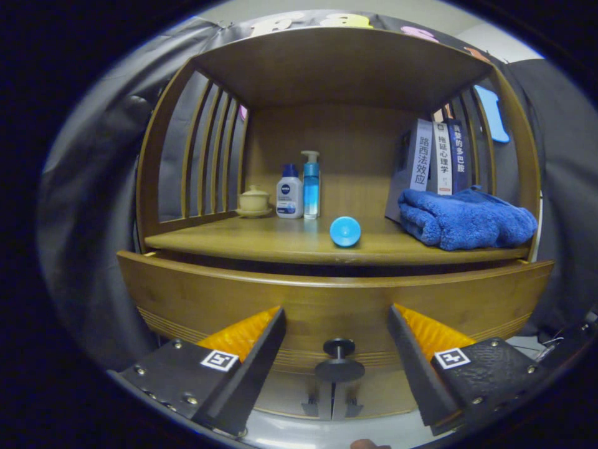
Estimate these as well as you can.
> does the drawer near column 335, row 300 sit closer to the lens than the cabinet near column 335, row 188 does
Yes.
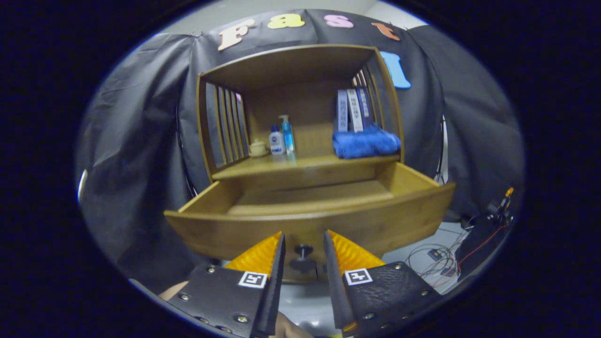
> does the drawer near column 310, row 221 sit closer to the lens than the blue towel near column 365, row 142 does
Yes.
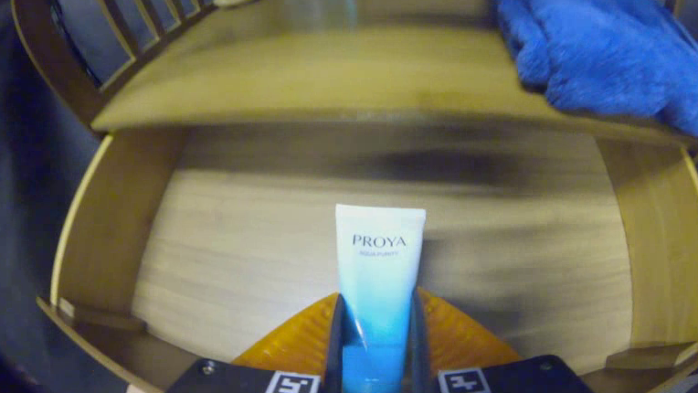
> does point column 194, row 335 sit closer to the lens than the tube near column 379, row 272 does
No.
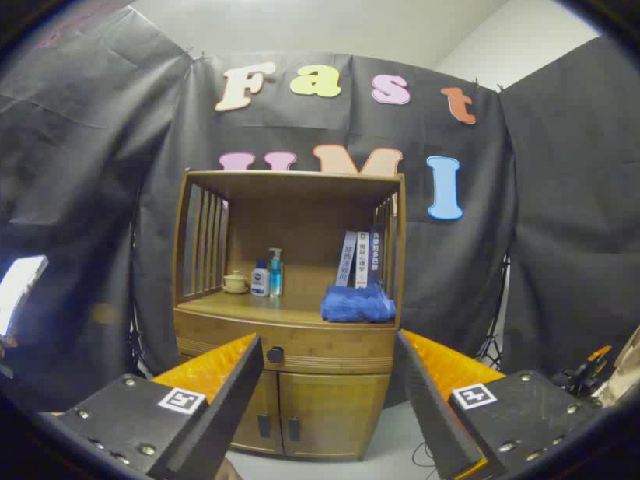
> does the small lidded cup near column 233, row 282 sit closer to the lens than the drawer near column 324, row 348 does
No.
